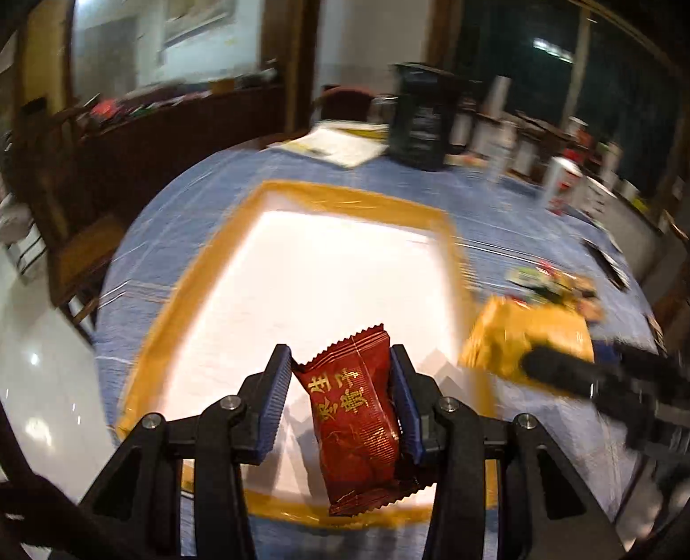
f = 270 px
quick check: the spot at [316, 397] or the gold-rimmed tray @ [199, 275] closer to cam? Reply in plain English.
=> The spot at [316, 397], it seems.
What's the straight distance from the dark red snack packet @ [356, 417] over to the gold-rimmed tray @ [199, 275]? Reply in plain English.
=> Best guess: 6.6 inches.
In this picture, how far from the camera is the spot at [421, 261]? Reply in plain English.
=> Its depth is about 11.8 inches.
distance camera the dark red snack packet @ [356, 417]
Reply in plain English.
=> About 3.8 inches.
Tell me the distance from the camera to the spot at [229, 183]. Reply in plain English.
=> Estimated at 15.2 inches.
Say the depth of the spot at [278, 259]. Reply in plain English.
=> About 10.6 inches.
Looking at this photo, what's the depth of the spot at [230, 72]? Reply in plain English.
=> Depth: 42.8 inches.
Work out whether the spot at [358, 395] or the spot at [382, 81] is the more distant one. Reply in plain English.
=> The spot at [382, 81], it's more distant.
